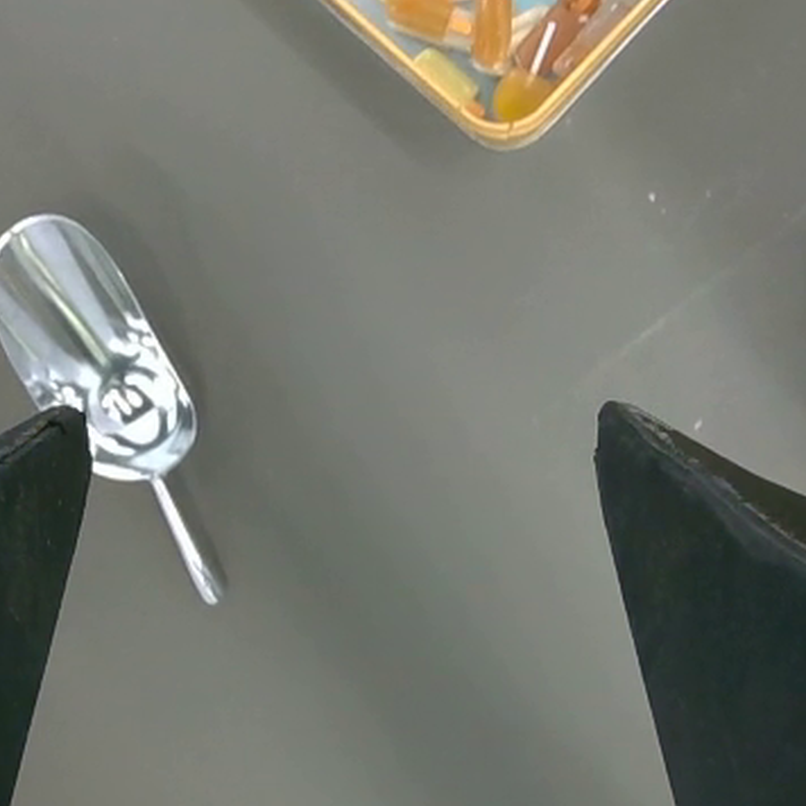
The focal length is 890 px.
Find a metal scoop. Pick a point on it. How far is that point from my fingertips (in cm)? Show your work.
Where the fingertips would meet: at (338, 428), depth ≈ 14.9 cm
Metal scoop: at (73, 329), depth ≈ 35.0 cm
Forward = object depth - fingertip depth = 35.0 - 14.9 = 20.1 cm
Right of the fingertips ≈ -10.4 cm
Down from the fingertips ≈ -1.3 cm
Straight-line distance = √(forward² + right² + down²) = √(20.1² + (-10.4)² + (-1.3)²) = 22.7 cm
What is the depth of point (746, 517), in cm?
9.4
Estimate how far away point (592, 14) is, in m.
0.339
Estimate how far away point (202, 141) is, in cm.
38.7
